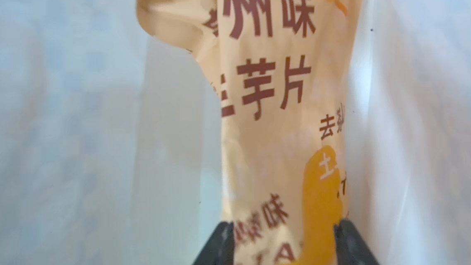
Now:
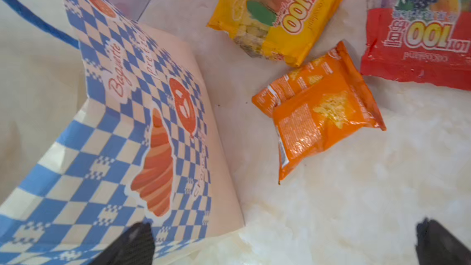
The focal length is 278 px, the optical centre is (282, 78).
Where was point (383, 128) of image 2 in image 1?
out of view
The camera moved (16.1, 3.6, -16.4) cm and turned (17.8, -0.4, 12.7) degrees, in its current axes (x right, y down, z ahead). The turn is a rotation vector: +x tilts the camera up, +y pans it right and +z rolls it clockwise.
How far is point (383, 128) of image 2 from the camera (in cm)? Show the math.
In image 1: out of view, so can't triangulate
Estimated depth ≈ 29.1 cm
